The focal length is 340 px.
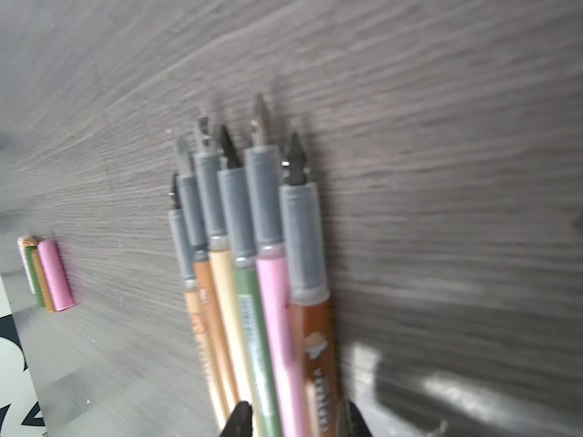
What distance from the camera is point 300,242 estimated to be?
0.091 m

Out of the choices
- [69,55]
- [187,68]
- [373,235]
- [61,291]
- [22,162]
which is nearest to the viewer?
[373,235]

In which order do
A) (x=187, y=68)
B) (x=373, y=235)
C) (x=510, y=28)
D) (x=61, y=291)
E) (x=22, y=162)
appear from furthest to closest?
(x=22, y=162), (x=61, y=291), (x=187, y=68), (x=373, y=235), (x=510, y=28)

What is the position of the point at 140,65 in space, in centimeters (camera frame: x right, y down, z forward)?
(-6.4, -6.1, 14.7)

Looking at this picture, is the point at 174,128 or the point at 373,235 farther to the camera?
the point at 174,128

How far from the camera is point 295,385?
0.342 ft

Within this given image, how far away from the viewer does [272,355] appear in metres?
0.109

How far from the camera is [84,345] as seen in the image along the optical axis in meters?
0.314

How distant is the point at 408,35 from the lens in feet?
0.235

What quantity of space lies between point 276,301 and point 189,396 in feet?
0.388

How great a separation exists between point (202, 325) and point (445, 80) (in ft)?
0.377

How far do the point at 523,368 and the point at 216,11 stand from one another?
0.123 meters

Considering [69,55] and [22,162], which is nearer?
[69,55]

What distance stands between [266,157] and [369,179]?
2.9cm

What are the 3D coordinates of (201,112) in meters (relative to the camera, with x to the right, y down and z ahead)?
(-0.033, -0.036, 0.125)

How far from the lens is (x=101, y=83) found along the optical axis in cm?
17.5

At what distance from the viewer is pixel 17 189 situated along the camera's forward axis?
1.204 feet

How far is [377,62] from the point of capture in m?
0.077

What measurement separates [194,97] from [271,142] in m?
0.043

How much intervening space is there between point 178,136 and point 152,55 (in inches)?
1.28

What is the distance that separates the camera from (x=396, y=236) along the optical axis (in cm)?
8.3

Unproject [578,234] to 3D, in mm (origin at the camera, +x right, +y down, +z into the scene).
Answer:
(51, 3, 59)

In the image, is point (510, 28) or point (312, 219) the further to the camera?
point (312, 219)
